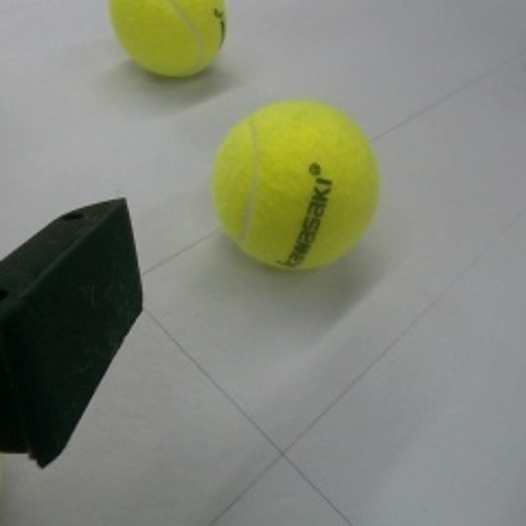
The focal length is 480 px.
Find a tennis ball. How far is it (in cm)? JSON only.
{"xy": [294, 167], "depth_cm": 16.1}
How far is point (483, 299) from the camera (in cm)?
19.8
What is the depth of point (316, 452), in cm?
14.4
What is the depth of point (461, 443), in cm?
15.4
